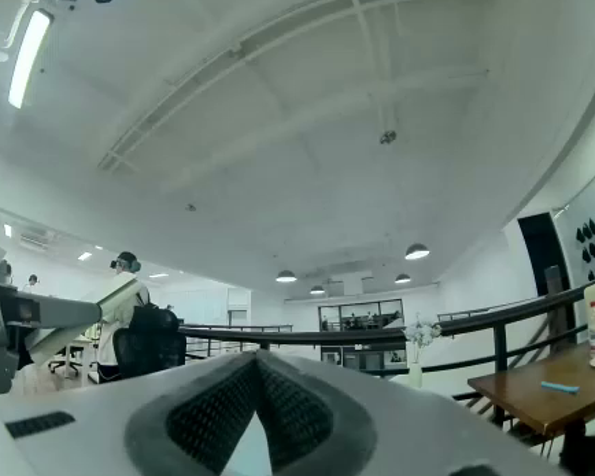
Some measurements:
the surface at column 248, row 272 z distance from camera:
531cm
deeper of the surface at column 358, row 276 and the surface at column 151, row 161:
The surface at column 358, row 276
measured depth of the surface at column 291, row 327:
618cm
measured depth of the surface at column 229, row 139:
271cm
distance from camera to the surface at column 241, row 150:
290cm
estimated 3D distance, the surface at column 229, row 139 to the surface at column 248, row 272:
351cm
